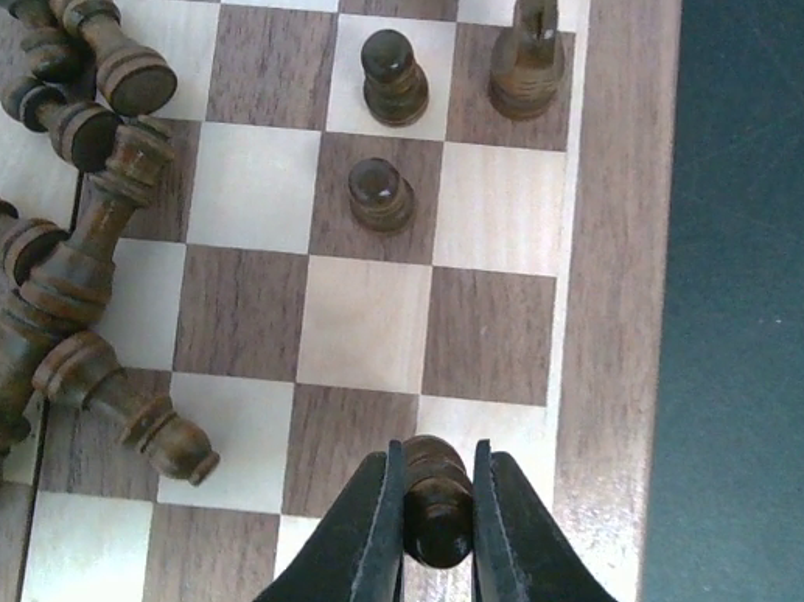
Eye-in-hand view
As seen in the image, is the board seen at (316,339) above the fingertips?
Yes.
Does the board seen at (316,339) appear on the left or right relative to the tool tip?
Left.
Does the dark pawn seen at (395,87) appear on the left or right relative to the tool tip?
Left.
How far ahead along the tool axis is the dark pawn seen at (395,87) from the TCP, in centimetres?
6.2 centimetres.
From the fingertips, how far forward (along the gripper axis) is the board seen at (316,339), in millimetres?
51 millimetres.
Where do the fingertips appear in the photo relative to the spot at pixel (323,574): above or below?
Above.
